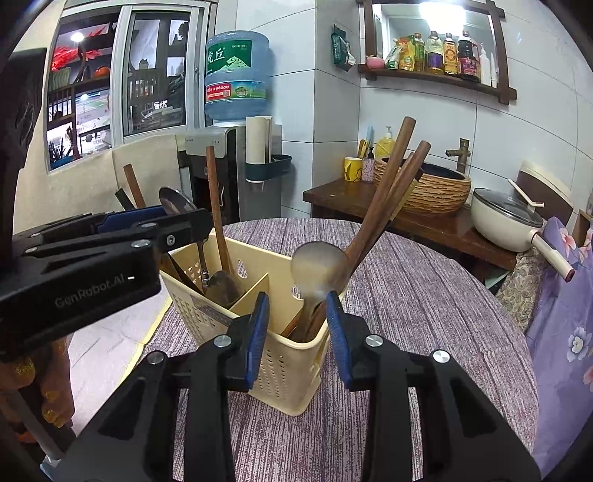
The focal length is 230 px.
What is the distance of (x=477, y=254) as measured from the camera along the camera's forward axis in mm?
509

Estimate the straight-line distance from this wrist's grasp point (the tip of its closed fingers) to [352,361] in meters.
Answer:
0.06

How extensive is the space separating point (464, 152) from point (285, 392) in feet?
3.30

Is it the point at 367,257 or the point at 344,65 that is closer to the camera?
the point at 367,257

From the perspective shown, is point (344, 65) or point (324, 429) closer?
point (324, 429)

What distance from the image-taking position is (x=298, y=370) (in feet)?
0.42

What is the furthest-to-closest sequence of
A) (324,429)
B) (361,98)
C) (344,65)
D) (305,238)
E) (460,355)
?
(361,98) → (344,65) → (305,238) → (460,355) → (324,429)

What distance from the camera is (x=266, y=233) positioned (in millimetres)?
534

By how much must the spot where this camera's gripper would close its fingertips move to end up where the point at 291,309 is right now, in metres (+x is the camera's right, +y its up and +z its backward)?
(-0.006, -0.025, -0.067)

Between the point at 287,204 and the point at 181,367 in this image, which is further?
the point at 287,204

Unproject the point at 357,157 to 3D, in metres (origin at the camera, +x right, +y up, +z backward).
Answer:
(0.303, 0.408, -1.052)

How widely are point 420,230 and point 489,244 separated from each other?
239 millimetres

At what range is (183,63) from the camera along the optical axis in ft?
2.42

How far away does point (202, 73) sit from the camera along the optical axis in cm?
79.9

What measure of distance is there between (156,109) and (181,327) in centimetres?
97.3

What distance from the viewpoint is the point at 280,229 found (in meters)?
0.55

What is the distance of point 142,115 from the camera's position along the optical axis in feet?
2.34

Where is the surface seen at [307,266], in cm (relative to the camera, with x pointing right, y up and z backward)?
(0.6, -1.5, -13.1)

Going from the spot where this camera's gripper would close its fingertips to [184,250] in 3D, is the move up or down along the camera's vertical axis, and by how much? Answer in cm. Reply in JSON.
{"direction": "up", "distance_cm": 2.7}

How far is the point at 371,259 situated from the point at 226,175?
0.57 m

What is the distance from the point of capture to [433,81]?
700 millimetres

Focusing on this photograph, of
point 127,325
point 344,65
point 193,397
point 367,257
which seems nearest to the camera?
point 193,397

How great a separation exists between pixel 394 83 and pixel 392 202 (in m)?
1.08

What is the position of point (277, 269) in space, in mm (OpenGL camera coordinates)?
(-16, -25, -188)

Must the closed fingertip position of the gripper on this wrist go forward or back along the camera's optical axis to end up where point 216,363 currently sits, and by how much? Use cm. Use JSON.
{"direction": "back", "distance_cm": 6.3}

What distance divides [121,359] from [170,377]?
0.27 metres

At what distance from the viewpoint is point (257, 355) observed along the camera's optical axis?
81mm
